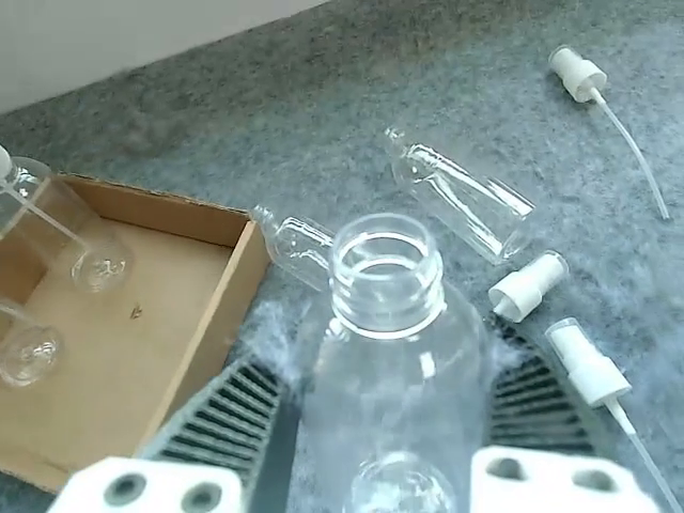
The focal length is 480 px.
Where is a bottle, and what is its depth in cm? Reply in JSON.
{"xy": [93, 250], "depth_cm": 30.8}
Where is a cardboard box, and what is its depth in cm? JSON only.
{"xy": [145, 342], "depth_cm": 28.5}
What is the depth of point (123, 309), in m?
0.30
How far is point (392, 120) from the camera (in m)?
0.35
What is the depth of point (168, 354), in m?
0.28
